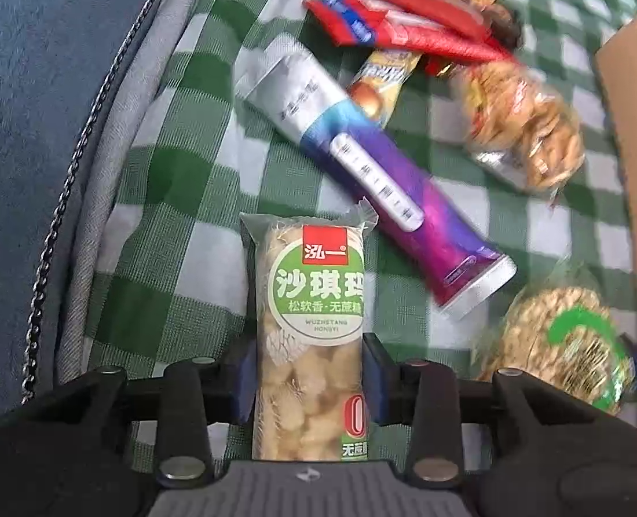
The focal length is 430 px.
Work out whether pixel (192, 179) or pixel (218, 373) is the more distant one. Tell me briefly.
Checking pixel (192, 179) against pixel (218, 373), the farther from the camera turns out to be pixel (192, 179).
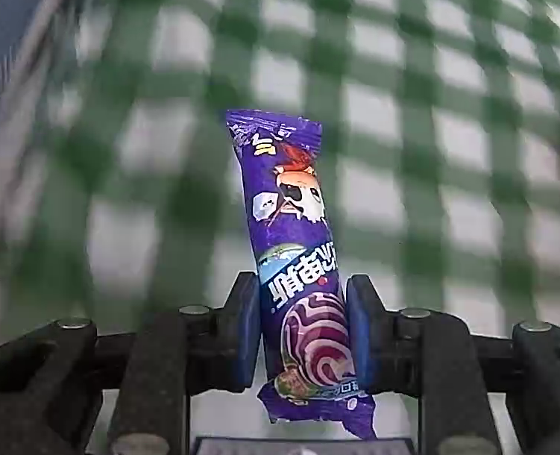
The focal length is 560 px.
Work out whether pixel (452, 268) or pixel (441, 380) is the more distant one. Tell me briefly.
Checking pixel (452, 268) against pixel (441, 380), the farther from the camera turns out to be pixel (452, 268).
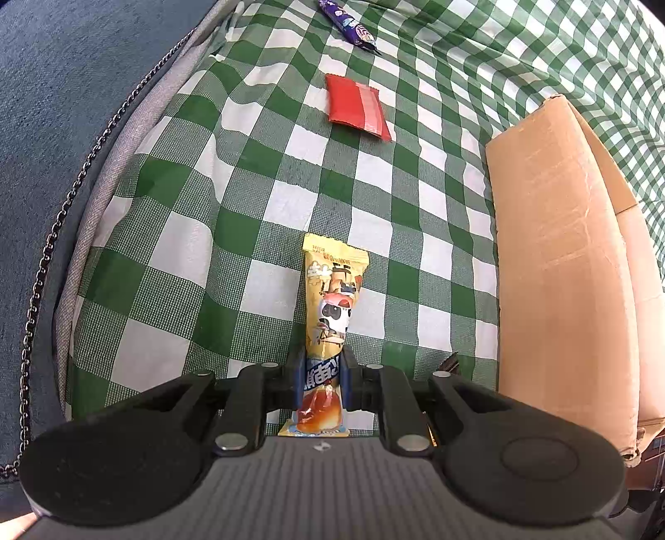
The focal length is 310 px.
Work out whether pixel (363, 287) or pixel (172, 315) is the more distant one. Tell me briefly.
Checking pixel (363, 287) against pixel (172, 315), the farther from the camera turns out to be pixel (363, 287).
